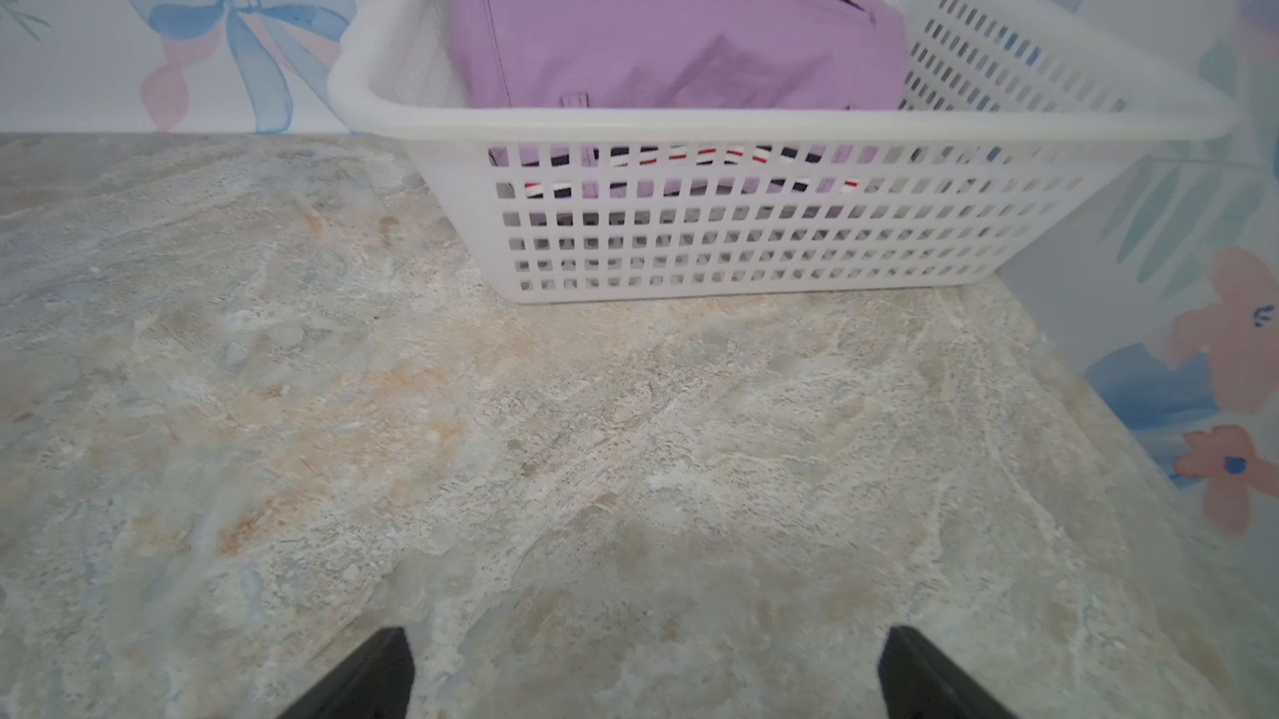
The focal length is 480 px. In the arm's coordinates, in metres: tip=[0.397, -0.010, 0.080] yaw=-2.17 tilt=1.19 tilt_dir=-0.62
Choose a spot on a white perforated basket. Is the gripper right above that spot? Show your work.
White perforated basket: at (662, 203)
Going straight down, the gripper lands at: (645, 714)
Error right in the picture ≈ 0.000 m
Error up in the picture ≈ 0.155 m
Picture right, in the arm's axes = (cos(yaw), sin(yaw)) = (cos(-2.17), sin(-2.17)) = (-0.564, -0.826)
Picture up, in the arm's axes = (-sin(yaw), cos(yaw)) = (0.826, -0.564)
Move = error right * picture right + error up * picture up = 0.000 * (-0.564, -0.826) + 0.155 * (0.826, -0.564) = (0.128, -0.087) m
New position = tip + move = (0.397, -0.010) + (0.128, -0.087) = (0.525, -0.097) m
Distance to move = sqrt(0.128^2 + (-0.087)^2) = 0.155 m
Lined up (within 0.02 m)? 0.155 >= 0.02, so no
